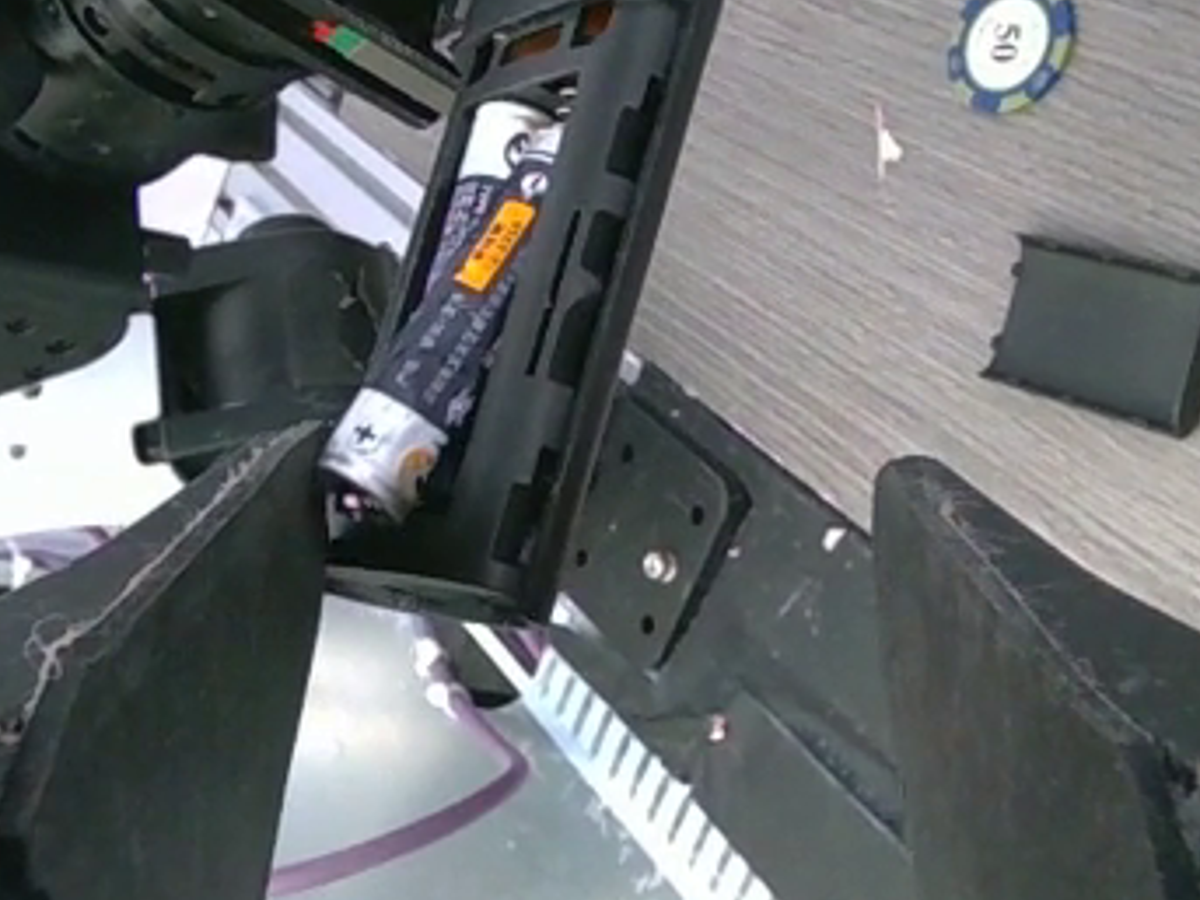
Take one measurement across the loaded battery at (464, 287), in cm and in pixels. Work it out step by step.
True size ≈ 4.4 cm
Endpoints: (358, 518), (542, 120)
Apparent size = √((542 − 358)² + (518 − 120)²) = 438 px
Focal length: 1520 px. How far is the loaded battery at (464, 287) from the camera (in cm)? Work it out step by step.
Depth = focal length × true size / apparent size = 1520 × 4.4 / 438 = 15.3 cm
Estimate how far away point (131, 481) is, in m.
0.436
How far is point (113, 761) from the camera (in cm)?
8.7
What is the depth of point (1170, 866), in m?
0.067
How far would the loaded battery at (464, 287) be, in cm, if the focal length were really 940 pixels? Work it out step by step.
Depth = focal length × true size / apparent size = 940 × 4.4 / 438 = 9.4 cm
